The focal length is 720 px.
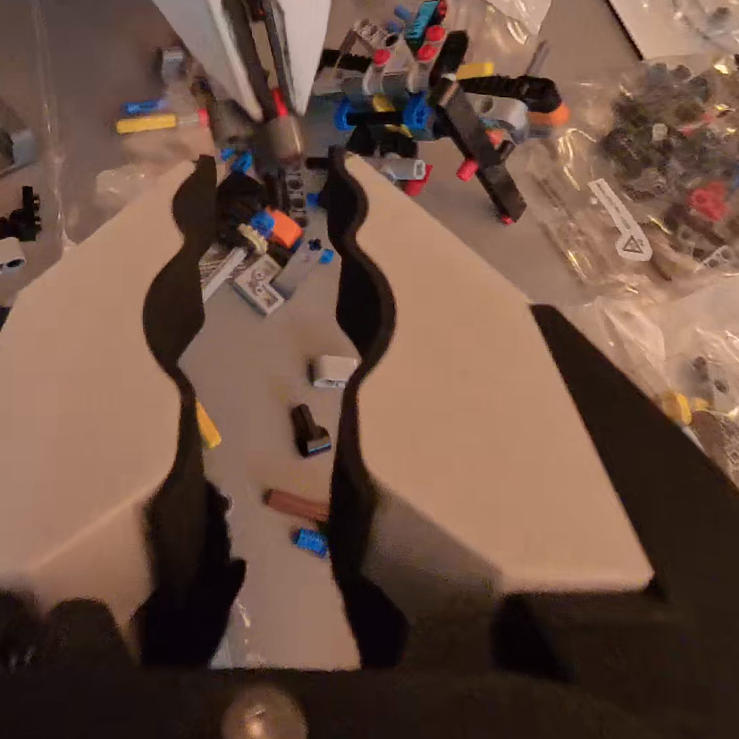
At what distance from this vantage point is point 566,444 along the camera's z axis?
0.082 m

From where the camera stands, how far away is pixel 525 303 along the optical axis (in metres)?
0.099

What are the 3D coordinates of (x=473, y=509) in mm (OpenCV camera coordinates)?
(9, 12, 75)

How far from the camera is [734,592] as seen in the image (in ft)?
0.236

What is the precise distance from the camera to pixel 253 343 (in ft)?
0.753

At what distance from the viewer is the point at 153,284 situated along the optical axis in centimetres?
9.3

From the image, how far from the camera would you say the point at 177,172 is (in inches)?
4.47

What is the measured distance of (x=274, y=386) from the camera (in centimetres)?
22.7

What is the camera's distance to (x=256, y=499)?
8.40 inches

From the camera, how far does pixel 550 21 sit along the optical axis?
0.352m
